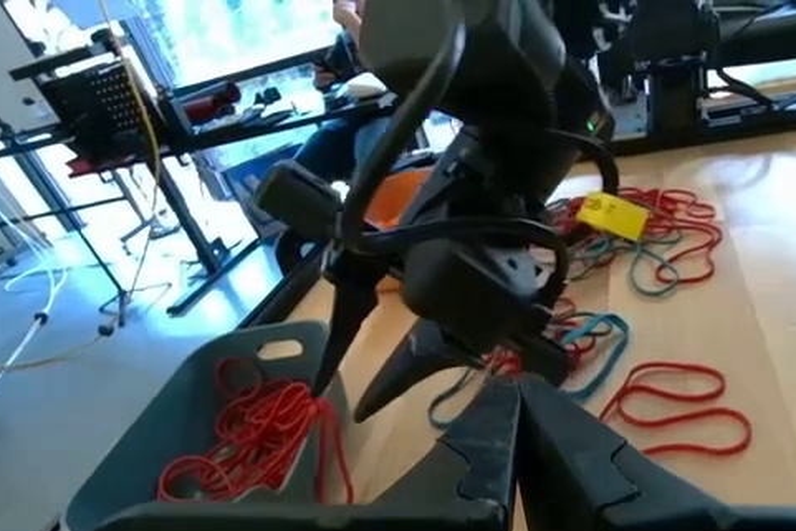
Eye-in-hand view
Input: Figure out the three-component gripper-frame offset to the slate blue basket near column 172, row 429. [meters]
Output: 0.195 metres to the left, then 0.131 metres down, then 0.186 metres forward
